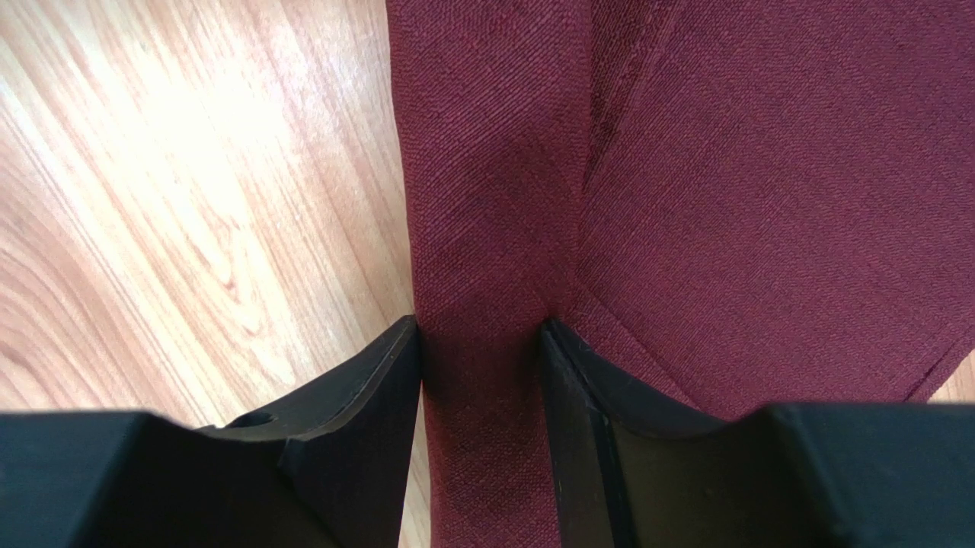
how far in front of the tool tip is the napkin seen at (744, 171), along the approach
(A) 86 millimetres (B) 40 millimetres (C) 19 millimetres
B

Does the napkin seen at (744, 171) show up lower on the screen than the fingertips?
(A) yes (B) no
B

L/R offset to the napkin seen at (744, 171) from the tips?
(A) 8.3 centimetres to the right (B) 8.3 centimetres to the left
A

